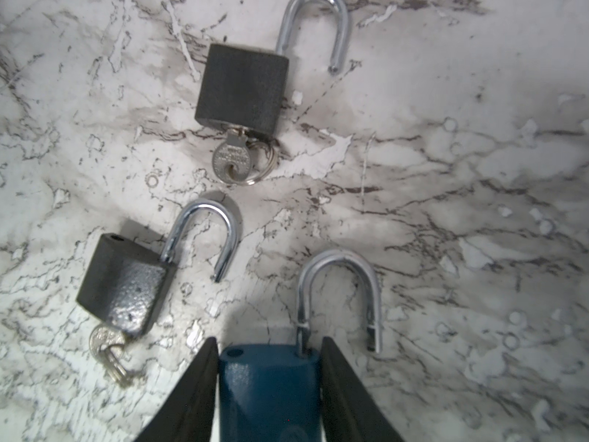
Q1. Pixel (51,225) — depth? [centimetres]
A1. 10.5 cm.

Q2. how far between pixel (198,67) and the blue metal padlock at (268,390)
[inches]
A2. 4.8 in.

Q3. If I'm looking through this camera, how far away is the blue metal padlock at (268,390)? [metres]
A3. 0.083 m.

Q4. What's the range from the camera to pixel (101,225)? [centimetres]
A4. 10.4 cm.

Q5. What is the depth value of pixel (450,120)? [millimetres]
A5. 99 mm.

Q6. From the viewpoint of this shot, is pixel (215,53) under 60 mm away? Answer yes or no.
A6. No.

